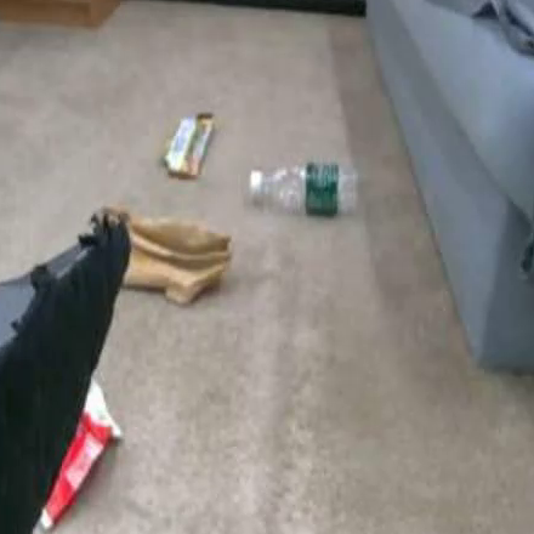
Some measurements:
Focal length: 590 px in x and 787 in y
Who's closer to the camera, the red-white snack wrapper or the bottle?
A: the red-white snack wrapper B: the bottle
A
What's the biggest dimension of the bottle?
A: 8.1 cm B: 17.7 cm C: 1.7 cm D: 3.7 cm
B
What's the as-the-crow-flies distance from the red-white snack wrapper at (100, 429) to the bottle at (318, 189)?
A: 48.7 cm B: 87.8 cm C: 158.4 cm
A
